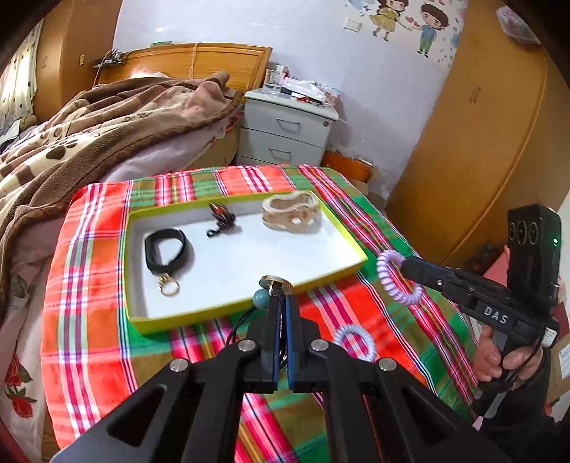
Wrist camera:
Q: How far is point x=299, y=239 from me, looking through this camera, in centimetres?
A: 30.9
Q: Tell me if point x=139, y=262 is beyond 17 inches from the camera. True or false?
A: False
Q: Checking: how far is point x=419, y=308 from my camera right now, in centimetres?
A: 27.3
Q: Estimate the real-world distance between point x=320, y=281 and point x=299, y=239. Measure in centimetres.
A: 8.6
